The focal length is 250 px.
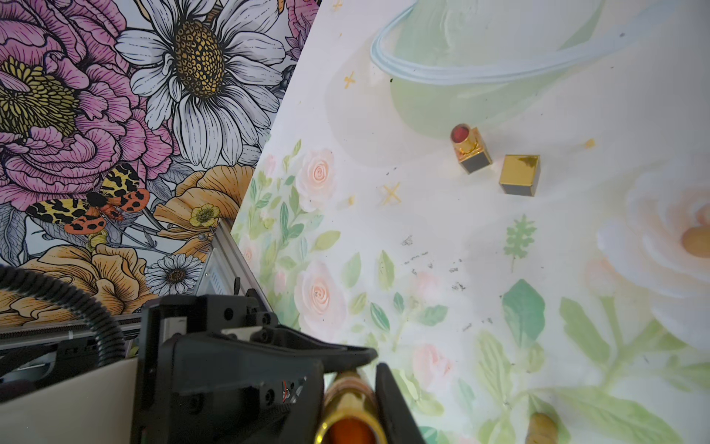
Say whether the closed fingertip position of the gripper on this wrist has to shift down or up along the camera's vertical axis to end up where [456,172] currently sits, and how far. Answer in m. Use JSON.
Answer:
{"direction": "up", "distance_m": 0.109}

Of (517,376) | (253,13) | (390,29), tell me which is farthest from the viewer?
(253,13)

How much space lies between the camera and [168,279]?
600 mm

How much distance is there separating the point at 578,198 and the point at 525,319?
0.10 metres

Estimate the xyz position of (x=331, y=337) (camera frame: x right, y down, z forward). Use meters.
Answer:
(-0.025, 0.140, 0.354)

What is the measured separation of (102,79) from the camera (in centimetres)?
36.2

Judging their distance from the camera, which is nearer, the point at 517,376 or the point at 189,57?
the point at 517,376

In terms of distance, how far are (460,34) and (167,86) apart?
44.3 centimetres

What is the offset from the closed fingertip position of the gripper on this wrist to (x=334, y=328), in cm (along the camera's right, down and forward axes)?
(-2.0, 7.6, 25.5)

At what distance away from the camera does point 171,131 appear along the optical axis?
44.5 centimetres

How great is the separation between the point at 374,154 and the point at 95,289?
2.035 feet

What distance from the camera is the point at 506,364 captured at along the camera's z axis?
222 mm

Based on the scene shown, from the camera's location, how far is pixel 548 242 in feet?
0.69

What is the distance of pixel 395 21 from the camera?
12.93 inches

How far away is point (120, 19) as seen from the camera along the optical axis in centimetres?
34.3

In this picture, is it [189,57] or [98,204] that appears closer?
[189,57]

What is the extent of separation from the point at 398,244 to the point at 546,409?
0.18m

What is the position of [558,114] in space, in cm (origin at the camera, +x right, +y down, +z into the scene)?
(18.1, -9.4, 21.3)

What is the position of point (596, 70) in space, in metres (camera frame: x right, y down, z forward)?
(0.201, -0.123, 0.201)

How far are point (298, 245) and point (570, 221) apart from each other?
1.114ft

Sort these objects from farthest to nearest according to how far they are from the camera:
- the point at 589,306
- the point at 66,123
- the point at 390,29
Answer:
the point at 66,123
the point at 390,29
the point at 589,306

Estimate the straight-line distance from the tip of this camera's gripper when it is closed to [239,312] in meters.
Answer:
0.09

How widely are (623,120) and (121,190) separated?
0.67 meters

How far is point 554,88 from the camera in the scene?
8.55 inches

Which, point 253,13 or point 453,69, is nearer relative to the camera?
point 453,69

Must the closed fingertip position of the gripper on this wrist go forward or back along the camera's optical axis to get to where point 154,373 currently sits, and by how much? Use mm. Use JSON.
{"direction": "forward", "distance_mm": 17}

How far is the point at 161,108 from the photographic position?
1.378 feet
